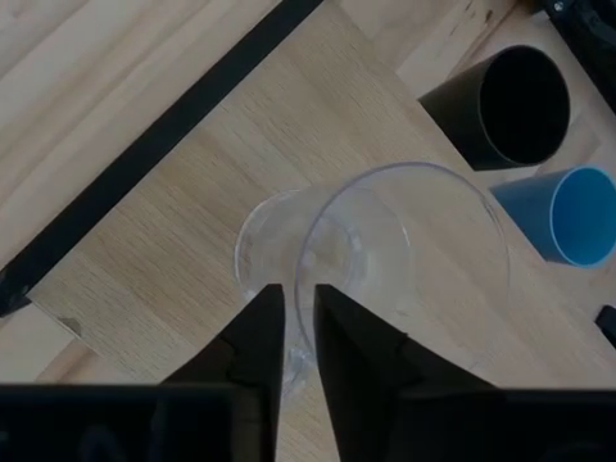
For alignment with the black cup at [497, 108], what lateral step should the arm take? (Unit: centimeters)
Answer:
right: 17 cm
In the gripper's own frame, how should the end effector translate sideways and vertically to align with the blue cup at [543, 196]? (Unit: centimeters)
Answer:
right: 21 cm; down: 3 cm
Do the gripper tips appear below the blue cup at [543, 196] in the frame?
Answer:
yes
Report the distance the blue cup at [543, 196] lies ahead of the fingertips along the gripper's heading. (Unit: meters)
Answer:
~0.22 m
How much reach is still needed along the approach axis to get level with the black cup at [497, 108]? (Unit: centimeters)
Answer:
~23 cm
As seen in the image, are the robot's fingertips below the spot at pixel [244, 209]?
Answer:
yes
